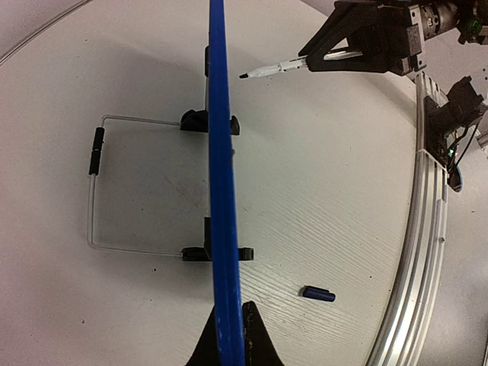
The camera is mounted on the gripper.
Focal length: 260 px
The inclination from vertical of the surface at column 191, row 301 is 90°.
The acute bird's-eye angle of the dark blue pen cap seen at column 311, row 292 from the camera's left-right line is 14°.
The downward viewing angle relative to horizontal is 63°.
